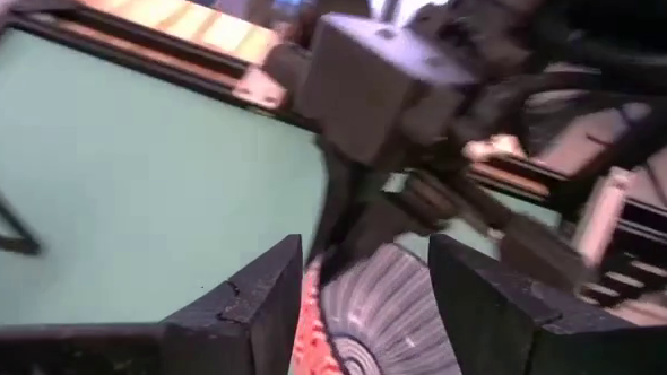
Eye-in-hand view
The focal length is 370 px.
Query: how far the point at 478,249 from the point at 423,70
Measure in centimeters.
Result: 37.0 cm.
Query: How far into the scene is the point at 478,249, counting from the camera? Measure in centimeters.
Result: 44.1 cm.
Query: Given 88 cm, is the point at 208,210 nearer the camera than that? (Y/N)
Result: Y.
